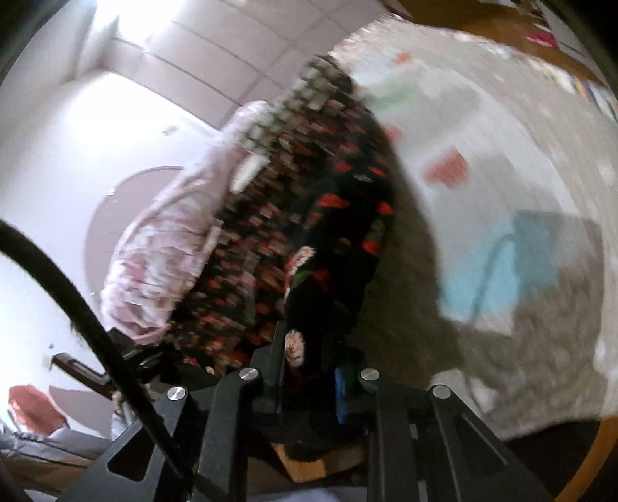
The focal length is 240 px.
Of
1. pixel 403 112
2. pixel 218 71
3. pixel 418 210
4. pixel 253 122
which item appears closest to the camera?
pixel 418 210

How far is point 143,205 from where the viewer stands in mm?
1490

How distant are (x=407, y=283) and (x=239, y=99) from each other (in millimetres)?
2588

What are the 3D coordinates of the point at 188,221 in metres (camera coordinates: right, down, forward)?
(-0.423, -0.160, 0.774)

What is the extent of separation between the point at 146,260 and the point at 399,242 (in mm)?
837

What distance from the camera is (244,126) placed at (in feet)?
3.41

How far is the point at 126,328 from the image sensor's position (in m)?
0.66

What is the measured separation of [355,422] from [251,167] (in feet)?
2.87

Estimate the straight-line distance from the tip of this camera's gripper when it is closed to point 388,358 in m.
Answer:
0.07

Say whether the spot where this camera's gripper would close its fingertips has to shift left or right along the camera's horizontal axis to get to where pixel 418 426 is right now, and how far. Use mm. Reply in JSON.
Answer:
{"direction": "right", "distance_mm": 37}

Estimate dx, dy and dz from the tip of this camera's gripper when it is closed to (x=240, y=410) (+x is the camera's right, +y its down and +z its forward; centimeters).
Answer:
(-2.1, 0.8, -6.8)

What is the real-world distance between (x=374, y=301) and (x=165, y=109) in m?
2.86

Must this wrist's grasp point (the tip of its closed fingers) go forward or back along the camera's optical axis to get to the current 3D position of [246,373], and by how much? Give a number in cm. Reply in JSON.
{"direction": "back", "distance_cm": 5.1}

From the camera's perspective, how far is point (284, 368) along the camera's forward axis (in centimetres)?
8.7

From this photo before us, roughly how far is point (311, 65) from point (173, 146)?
192.8 cm

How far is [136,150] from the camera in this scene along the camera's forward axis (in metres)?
1.53

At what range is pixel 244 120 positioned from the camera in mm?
1081

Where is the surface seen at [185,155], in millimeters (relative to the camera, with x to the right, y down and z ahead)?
(-1156, -1063, 1895)

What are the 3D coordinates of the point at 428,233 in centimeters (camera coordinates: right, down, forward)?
(10.0, -2.6, 17.2)

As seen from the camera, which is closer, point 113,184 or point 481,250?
point 481,250

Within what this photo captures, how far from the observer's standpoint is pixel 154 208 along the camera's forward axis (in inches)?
28.27

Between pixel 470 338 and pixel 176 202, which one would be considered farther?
pixel 176 202

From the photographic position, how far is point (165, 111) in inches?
71.66

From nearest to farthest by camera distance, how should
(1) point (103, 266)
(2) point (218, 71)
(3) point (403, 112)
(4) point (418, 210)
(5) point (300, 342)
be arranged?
(5) point (300, 342), (4) point (418, 210), (3) point (403, 112), (1) point (103, 266), (2) point (218, 71)

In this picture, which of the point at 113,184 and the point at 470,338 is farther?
the point at 113,184

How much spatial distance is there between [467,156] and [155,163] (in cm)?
223.7

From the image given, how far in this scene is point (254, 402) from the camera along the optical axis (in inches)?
2.71
